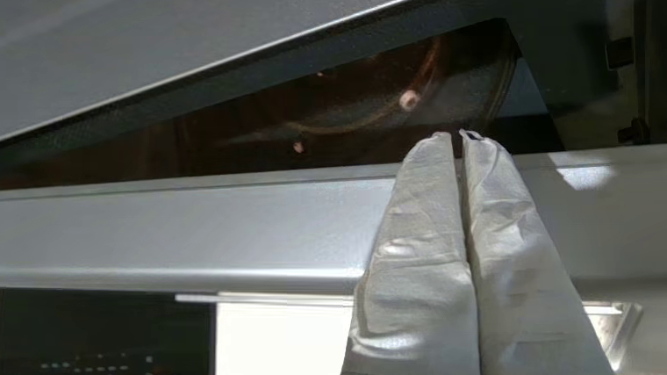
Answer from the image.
Estimate the camera's range to pixel 268,27.
=> Roughly 6.4 inches from the viewpoint.
Tell me how far into the scene pixel 575,227 sits, measured from the camera.
=> Looks like 4.4 inches.
Depth estimate for the spot at 189,227, please.
=> It's about 6.4 inches away.
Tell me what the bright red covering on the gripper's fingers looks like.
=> The covering on the fingers isn't red; it is a wrinkled, pale grey or whitish material.
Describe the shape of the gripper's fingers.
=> They are long and taper toward narrow tips.
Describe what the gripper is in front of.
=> A silvery-grey panel with a dark opening
